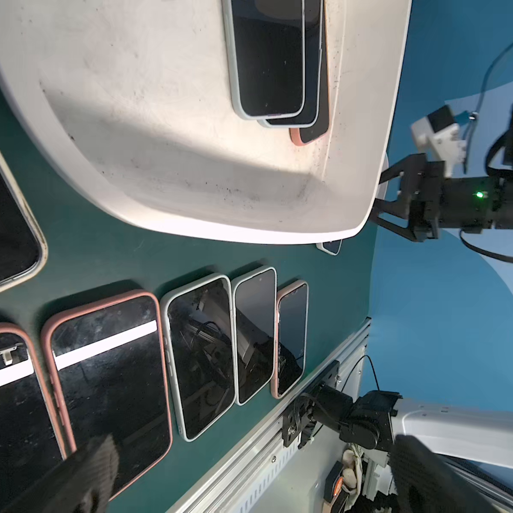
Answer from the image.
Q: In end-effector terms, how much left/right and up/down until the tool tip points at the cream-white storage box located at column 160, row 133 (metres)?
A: 0.064 left, then 0.082 up
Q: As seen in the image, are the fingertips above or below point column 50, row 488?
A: above
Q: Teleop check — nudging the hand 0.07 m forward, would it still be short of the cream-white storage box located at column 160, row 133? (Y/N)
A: Y
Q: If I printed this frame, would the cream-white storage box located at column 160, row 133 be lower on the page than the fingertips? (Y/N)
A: N
